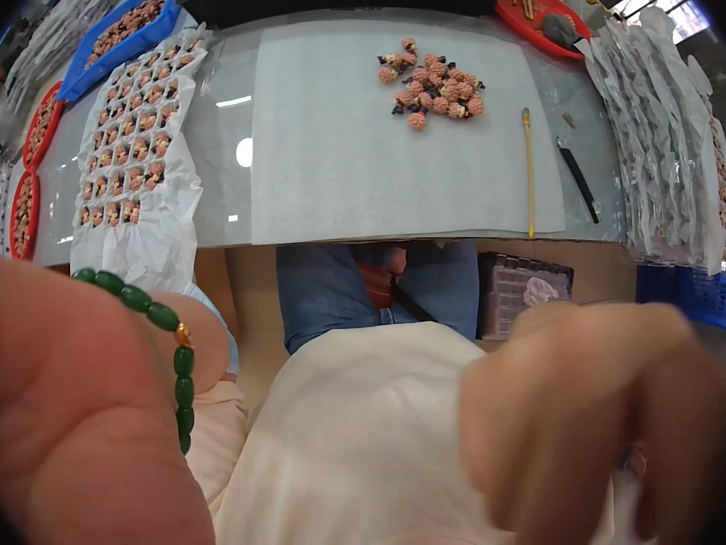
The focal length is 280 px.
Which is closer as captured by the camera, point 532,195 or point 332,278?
point 532,195

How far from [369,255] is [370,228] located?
1.300 feet

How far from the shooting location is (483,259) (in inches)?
38.88

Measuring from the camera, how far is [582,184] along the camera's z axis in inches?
11.62

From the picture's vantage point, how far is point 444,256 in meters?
0.511

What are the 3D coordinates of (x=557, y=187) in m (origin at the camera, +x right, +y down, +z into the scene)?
(0.262, -0.114, 0.297)

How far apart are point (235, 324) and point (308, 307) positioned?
73.1 centimetres

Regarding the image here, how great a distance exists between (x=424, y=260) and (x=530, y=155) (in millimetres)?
289

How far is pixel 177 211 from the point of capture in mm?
275

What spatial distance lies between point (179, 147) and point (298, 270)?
28.6 cm

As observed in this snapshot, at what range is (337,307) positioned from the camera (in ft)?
1.583

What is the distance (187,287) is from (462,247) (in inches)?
17.91

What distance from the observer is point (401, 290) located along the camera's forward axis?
51.1cm

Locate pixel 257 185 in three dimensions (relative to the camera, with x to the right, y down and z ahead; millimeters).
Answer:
(-124, -102, 299)

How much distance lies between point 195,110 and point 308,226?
25.2cm

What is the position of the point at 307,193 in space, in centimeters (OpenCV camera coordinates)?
(-6.2, -8.8, 29.9)

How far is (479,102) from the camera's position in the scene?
0.871 ft

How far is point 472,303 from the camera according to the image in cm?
48.9

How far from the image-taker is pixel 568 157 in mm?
292
